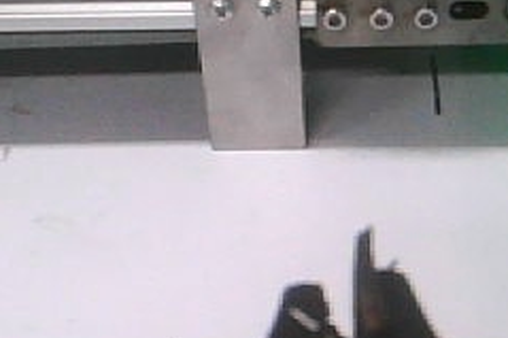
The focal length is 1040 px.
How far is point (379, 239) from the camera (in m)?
0.329
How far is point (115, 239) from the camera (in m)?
0.332
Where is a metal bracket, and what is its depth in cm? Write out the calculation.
Pixel: (243, 22)
Opposite edges: (202, 68), (299, 63)
Apparent size = √((299 − 202)² + (68 − 63)²) = 97 px
Real size ≈ 3.2 cm
Distance from the camera = focal length × real size ÷ apparent size = 1040 × 3.2 ÷ 97 = 34.3 cm
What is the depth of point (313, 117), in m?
0.378
